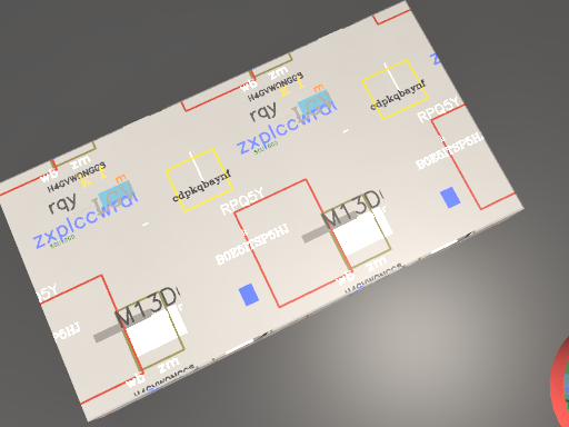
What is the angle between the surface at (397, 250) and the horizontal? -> 0 degrees
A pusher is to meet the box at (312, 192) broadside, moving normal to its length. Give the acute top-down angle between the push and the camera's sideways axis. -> 66 degrees
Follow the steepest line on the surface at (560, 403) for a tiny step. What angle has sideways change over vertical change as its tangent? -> 0 degrees
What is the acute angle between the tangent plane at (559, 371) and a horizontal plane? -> 90 degrees
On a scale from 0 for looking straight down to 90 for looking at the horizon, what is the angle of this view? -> 12 degrees
